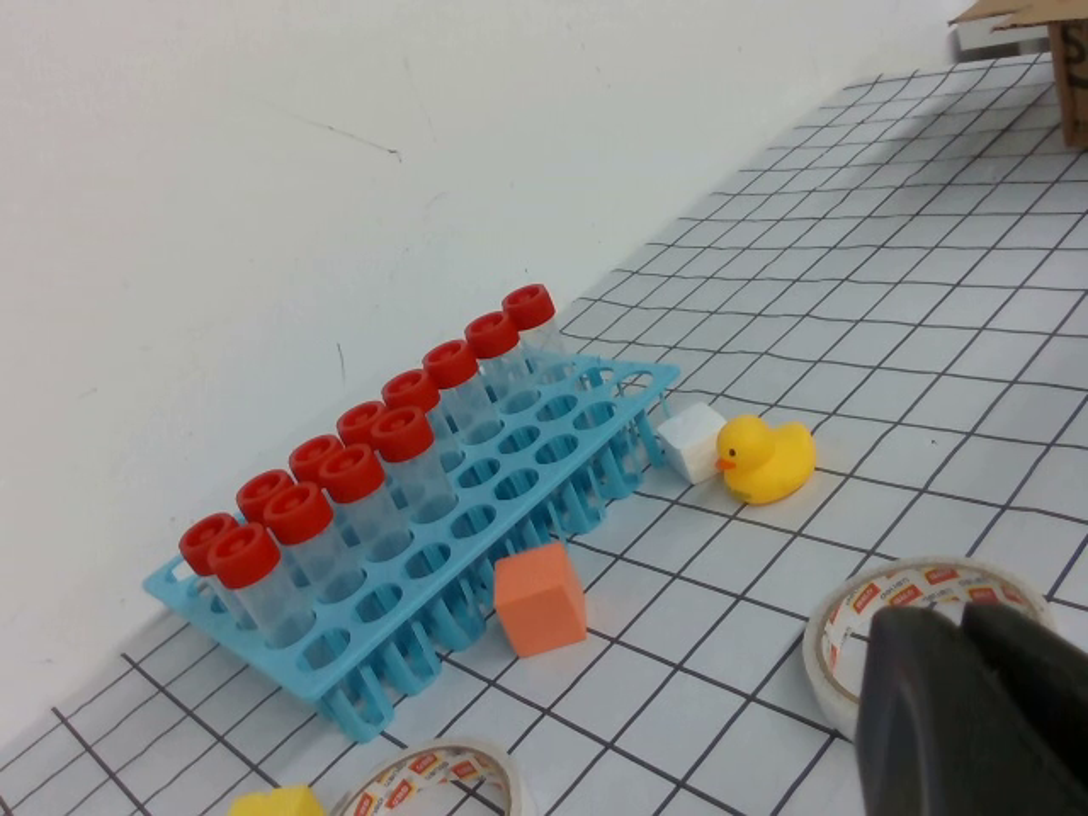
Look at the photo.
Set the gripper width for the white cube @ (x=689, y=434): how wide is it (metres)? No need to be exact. I'd put it at 0.04 m.
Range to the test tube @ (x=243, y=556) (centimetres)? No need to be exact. Somewhere near 46 cm.
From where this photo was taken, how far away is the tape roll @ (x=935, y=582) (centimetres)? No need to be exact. The tape roll @ (x=935, y=582) sits about 42 cm away.
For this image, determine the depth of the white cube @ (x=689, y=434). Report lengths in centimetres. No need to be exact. Close to 56 cm.
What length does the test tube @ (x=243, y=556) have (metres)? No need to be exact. Looks like 0.06 m.
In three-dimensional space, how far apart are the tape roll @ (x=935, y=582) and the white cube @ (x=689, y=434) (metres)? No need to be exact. I'd say 0.17 m.
